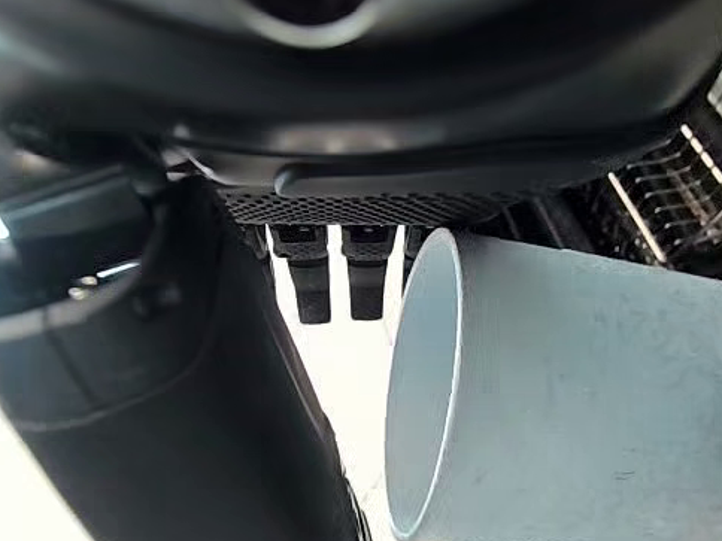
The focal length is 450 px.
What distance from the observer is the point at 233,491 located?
6.4 cm

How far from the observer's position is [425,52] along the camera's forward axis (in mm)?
46

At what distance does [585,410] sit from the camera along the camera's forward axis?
87 millimetres

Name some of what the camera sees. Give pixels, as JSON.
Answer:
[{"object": "cup", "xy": [582, 409]}]

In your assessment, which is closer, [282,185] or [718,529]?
[282,185]

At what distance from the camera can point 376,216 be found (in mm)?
97

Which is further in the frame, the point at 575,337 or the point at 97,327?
the point at 575,337

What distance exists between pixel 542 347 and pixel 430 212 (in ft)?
0.114

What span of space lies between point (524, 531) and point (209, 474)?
6.7 centimetres

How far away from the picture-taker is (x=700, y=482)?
92mm

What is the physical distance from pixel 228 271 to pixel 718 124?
602 mm

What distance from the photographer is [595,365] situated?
90mm

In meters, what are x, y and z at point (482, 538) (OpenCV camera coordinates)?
(0.026, 0.057, 0.093)

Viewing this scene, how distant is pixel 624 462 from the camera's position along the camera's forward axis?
8.8 cm

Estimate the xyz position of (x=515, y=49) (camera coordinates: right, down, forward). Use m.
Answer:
(0.016, -0.022, 0.047)

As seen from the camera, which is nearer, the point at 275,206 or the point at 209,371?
the point at 209,371

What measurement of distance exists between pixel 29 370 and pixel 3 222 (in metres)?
0.017

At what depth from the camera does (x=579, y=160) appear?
6.3 centimetres
